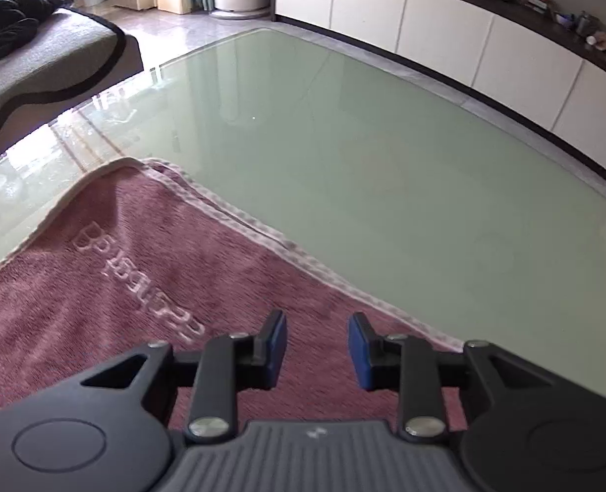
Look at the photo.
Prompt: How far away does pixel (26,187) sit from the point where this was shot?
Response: Approx. 0.286 meters

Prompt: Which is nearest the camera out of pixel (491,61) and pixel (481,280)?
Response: Pixel (481,280)

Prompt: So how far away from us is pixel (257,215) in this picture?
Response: Approx. 0.273 meters

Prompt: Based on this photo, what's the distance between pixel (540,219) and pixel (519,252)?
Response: Approx. 0.057 meters

